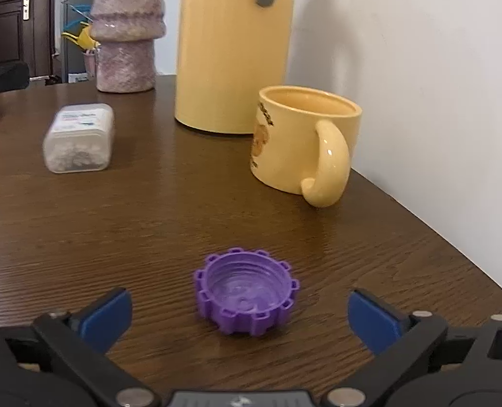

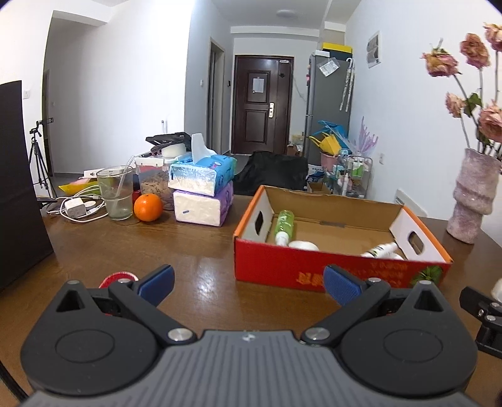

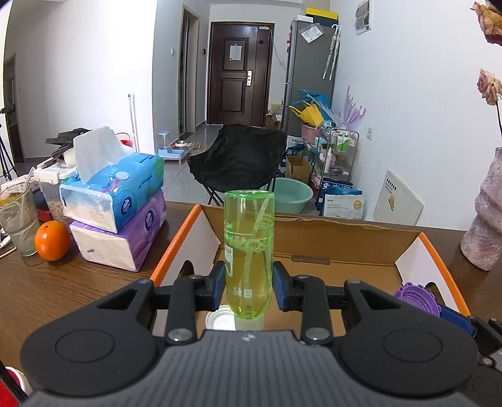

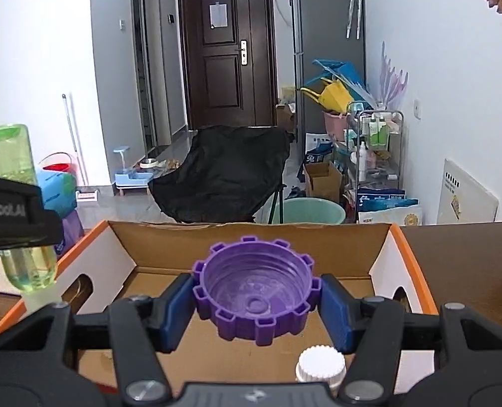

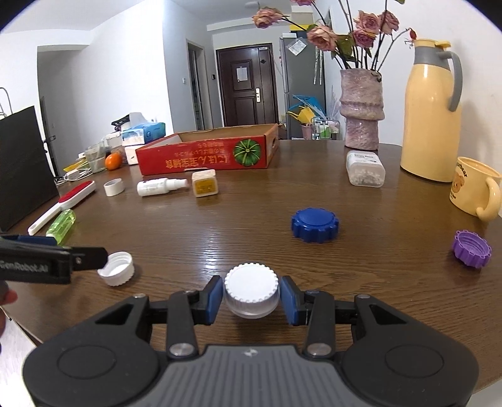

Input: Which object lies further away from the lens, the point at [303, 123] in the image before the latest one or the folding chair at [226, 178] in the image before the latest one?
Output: The point at [303, 123] in the image before the latest one.
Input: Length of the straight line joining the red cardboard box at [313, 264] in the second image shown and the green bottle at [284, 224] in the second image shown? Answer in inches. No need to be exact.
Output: 6 inches.
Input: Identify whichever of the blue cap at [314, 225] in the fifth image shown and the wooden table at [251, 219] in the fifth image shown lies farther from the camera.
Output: The wooden table.
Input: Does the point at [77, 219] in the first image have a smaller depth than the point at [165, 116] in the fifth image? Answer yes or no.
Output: Yes.
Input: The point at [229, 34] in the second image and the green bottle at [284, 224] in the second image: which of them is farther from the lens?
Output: The point at [229, 34] in the second image.
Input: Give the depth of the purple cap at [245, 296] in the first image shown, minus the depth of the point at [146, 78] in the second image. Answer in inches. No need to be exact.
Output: -86 inches.
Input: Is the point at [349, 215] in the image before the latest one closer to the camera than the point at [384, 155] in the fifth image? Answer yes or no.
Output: No.
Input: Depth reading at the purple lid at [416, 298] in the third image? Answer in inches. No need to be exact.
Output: 6 inches.
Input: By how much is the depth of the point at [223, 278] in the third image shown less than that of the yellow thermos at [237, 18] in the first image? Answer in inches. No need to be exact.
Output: 9 inches.
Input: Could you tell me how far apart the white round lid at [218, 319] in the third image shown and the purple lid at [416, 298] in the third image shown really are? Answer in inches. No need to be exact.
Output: 8 inches.
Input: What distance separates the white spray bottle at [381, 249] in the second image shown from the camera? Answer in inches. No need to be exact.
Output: 13 inches.
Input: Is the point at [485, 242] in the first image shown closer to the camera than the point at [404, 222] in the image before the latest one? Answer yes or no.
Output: Yes.
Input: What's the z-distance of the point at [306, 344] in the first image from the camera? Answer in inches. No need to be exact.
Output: 7 inches.
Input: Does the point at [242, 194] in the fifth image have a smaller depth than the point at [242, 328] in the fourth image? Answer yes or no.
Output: No.
